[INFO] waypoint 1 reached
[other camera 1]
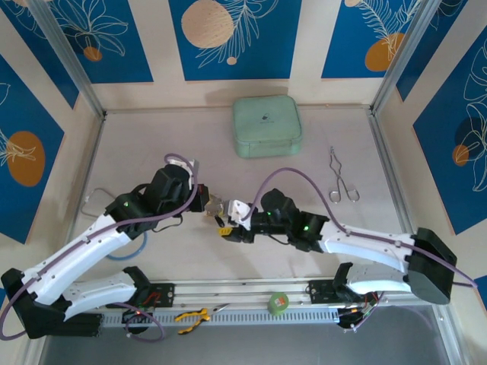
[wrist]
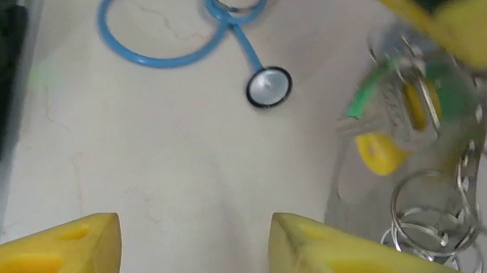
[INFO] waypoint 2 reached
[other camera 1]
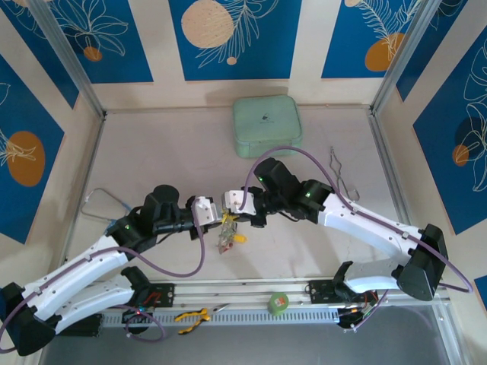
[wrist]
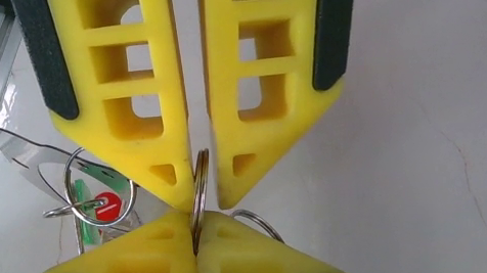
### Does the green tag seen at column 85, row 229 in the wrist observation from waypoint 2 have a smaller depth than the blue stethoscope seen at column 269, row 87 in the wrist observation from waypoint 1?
Yep

